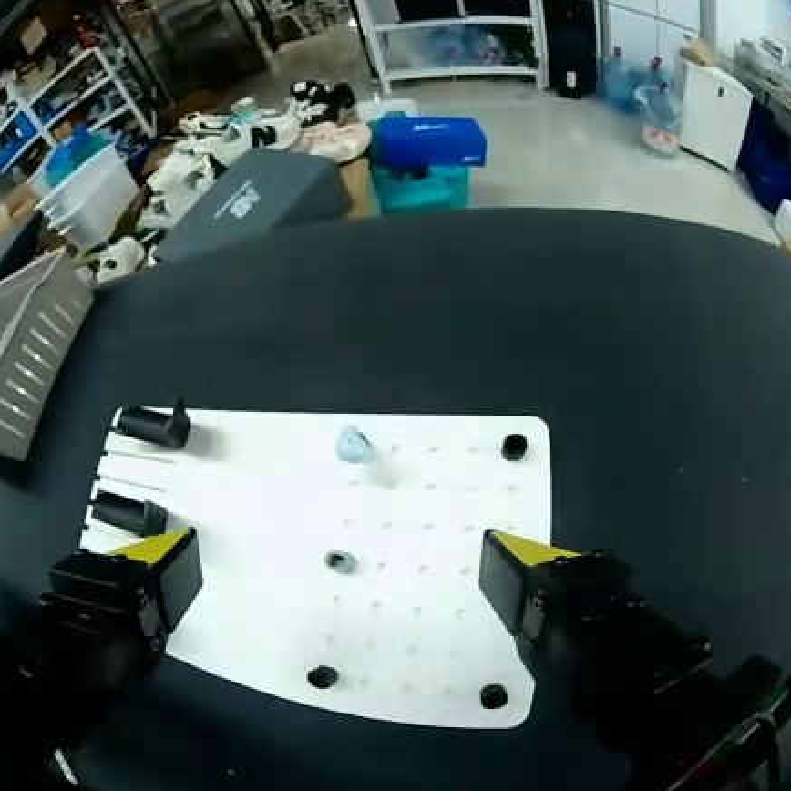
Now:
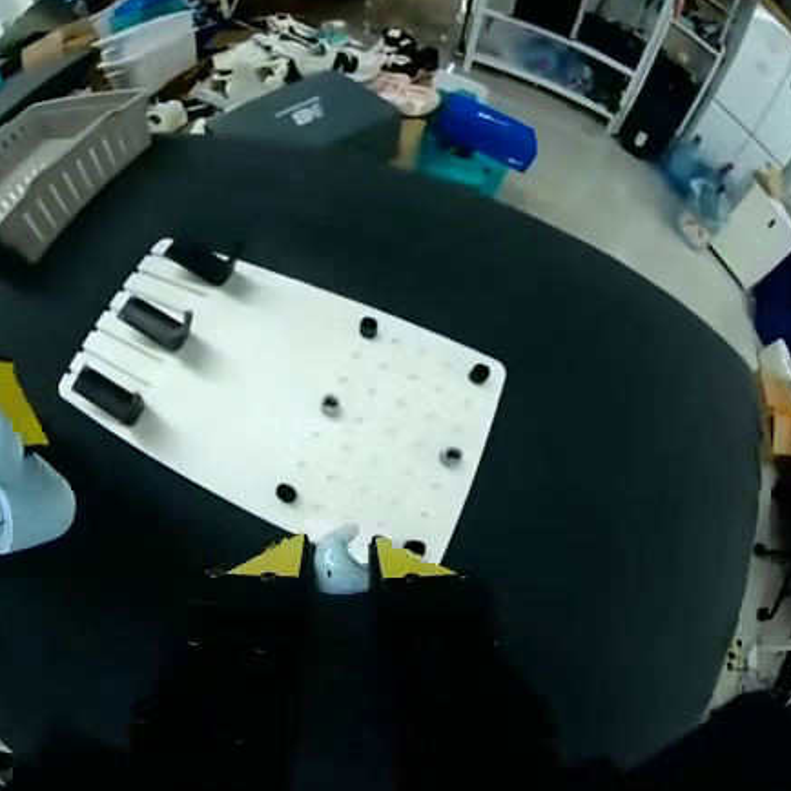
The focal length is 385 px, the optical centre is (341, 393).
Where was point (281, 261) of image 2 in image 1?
[243, 392]
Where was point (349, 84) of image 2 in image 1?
[275, 156]
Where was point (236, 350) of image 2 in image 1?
[219, 522]
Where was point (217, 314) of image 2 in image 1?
[190, 482]
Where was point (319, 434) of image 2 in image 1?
[340, 597]
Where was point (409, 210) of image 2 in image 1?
[364, 268]
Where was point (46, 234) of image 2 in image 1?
[23, 428]
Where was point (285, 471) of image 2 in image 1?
[314, 652]
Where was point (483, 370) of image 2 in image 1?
[518, 441]
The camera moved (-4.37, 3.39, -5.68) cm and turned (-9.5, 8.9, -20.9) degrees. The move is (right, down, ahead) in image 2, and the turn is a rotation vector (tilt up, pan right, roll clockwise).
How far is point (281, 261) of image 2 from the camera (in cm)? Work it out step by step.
In image 1: (243, 392)
Lens distortion: small
Corrected for the turn = (243, 392) rotated by (9.5, -8.9, 20.9) degrees = (194, 278)
Shift in x = 194 - 281 = -87 px
Pixels from centre = 194 - 341 = -147 px
Depth = (focal length * move right - pixels from centre * move ahead) / shift = (385 * (-4.37) - (-147) * (-5.68)) / (-87) = (-1682.45 - 834.96) / (-87) = -2517.41 / (-87) = 28.9 cm
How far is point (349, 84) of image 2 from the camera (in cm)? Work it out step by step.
In image 1: (275, 156)
Lens distortion: too large to triangulate
Estimated depth ~ 59.1 cm
